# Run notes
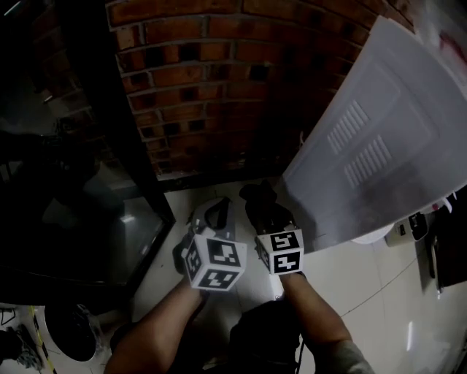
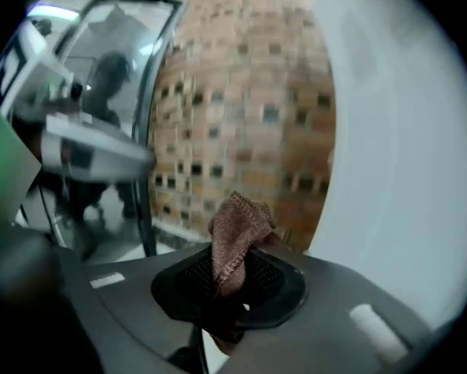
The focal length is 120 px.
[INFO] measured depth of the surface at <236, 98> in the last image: 30.0 centimeters
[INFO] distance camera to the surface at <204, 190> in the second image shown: 39.1 centimeters
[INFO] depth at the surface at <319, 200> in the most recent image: 30.3 centimeters
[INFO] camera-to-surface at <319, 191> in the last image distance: 29.7 centimeters
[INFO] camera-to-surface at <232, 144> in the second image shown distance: 33.6 centimeters
